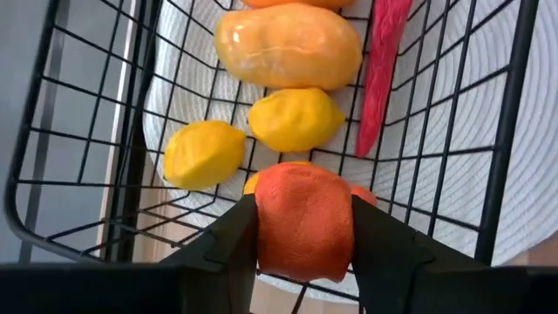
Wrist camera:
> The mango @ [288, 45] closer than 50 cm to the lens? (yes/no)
Yes.
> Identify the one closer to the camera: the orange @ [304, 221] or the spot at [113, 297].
The spot at [113, 297].
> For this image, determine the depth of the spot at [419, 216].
~21 cm.
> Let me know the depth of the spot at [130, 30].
~28 cm.
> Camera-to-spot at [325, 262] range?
~9 cm.
